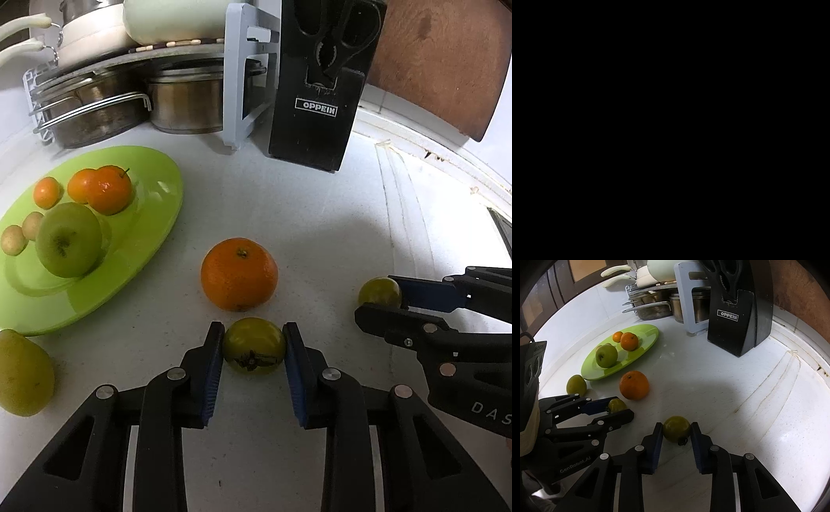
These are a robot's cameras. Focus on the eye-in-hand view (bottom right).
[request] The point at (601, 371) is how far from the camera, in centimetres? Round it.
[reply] It's roughly 21 centimetres from the lens.
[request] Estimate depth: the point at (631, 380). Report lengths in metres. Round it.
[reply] 0.15 metres, roughly.
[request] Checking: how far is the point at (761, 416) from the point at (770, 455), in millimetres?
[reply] approx 53 millimetres
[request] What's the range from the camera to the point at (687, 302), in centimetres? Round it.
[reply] Looks like 18 centimetres.
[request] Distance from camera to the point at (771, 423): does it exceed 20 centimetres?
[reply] no
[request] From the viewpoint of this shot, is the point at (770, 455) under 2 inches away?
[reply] no
